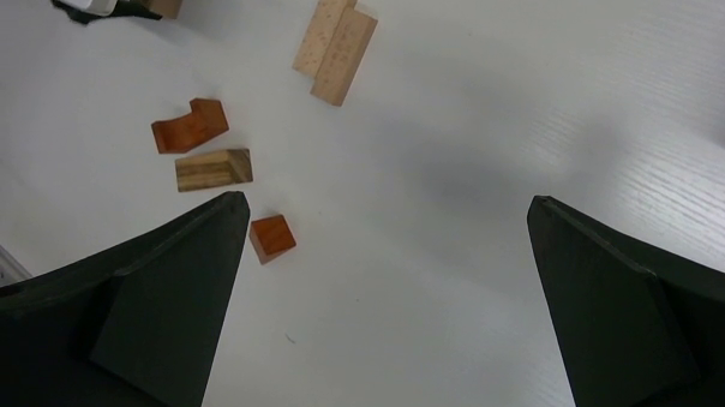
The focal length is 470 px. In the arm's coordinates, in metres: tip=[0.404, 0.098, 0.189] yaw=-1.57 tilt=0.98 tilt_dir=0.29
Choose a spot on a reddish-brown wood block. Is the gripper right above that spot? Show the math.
Reddish-brown wood block: pixel (180, 135)
Spot straight below the gripper: (495, 186)
Error right in the image: about -0.279 m
Error up in the image: about 0.044 m
Image right, in the arm's axes = (cos(yaw), sin(yaw)) = (cos(-1.57), sin(-1.57)) = (0.001, -1.000)
Image up, in the arm's axes = (-sin(yaw), cos(yaw)) = (1.000, 0.001)
Move = error right * image right + error up * image up = -0.279 * (0.001, -1.000) + 0.044 * (1.000, 0.001) = (0.044, 0.279) m
New position = tip + move = (0.404, 0.098) + (0.044, 0.279) = (0.448, 0.377) m
Distance to move = sqrt(0.044^2 + 0.279^2) = 0.282 m
Lined up (within 0.02 m)? 0.282 >= 0.02, so no
